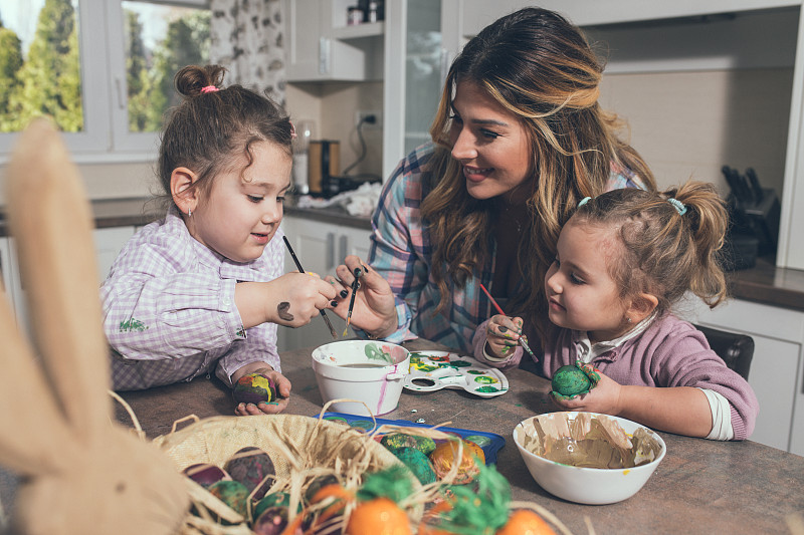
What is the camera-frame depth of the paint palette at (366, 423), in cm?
95.8
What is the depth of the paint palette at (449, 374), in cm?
122.5
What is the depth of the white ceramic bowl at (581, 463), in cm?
77.3
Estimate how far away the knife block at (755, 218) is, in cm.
233.4
